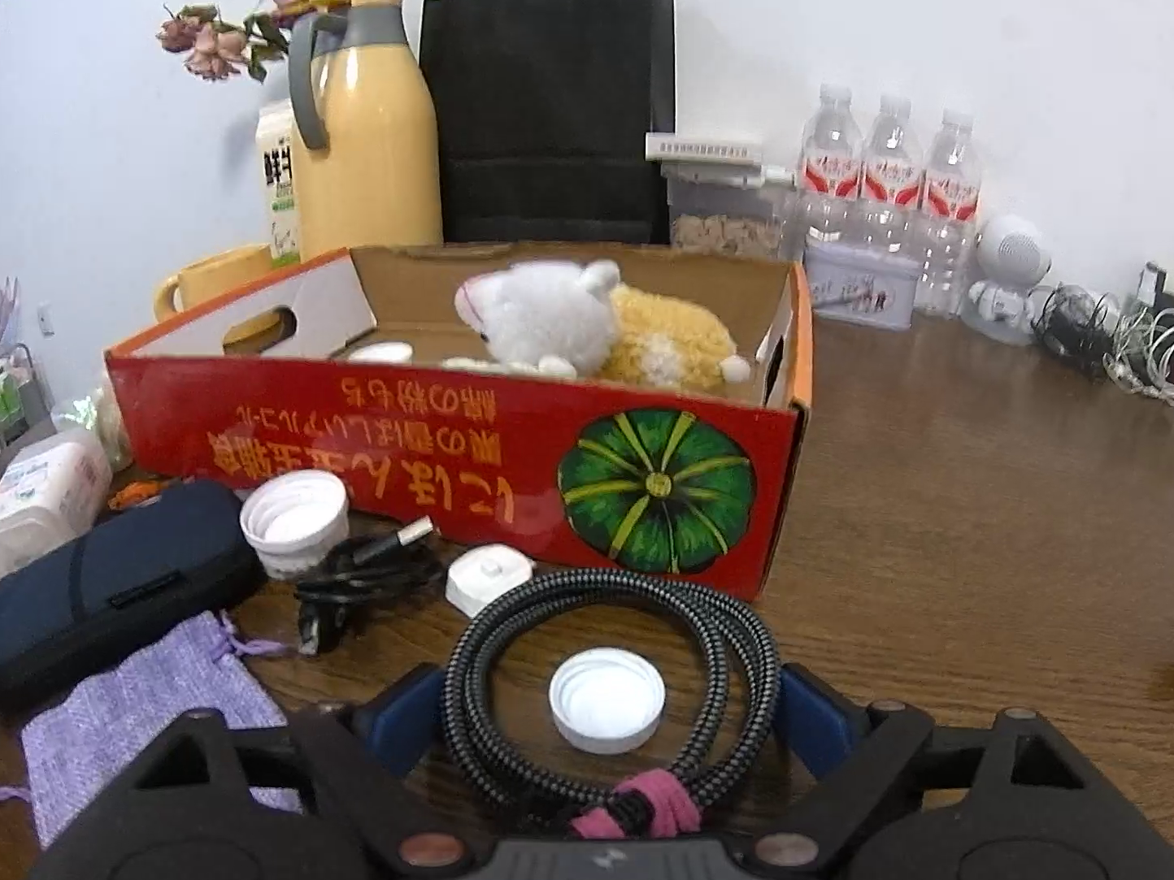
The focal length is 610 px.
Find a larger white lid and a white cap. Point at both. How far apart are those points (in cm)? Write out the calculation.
Larger white lid: at (295, 522), depth ≈ 18.8 cm
White cap: at (605, 697), depth ≈ 15.4 cm
Offset across the image ≈ 11.7 cm
Depth offset = 18.8 - 15.4 = 3.4 cm
Straight-line distance = √(offset across the image² + depth offset²) = √(11.7² + 3.4²) = 12.2 cm
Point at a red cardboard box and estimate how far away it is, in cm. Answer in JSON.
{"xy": [463, 447], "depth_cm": 18.8}
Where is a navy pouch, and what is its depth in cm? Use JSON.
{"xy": [97, 585], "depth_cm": 15.3}
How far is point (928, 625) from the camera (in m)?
0.19
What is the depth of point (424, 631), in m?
0.18
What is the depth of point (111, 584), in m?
0.15
